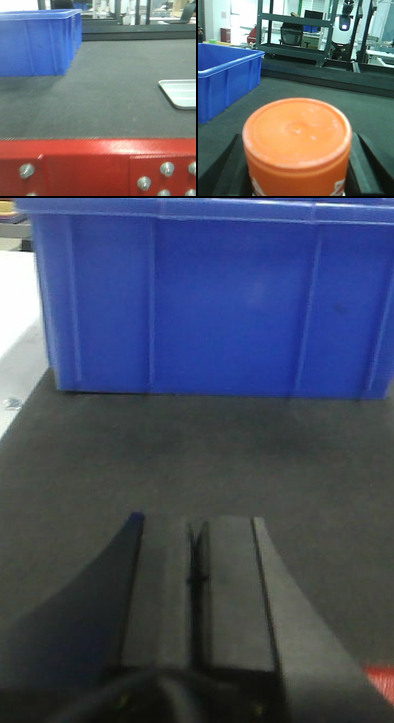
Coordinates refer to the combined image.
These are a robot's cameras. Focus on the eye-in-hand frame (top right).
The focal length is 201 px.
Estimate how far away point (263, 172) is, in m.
0.072
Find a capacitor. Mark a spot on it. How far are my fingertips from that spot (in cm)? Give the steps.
Where the fingertips would meet: pixel (296, 141), depth ≈ 12.0 cm
Capacitor: pixel (296, 135), depth ≈ 8.2 cm
Forward = object depth - fingertip depth = 8.2 - 12.0 = -3.8 cm
Right of the fingertips ≈ 0.0 cm
Down from the fingertips ≈ -1.2 cm
Distance = √(forward² + right² + down²) = √((-3.8)² + 0.0² + (-1.2)²) = 4.0 cm
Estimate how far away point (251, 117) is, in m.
0.093
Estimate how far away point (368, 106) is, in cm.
89.8
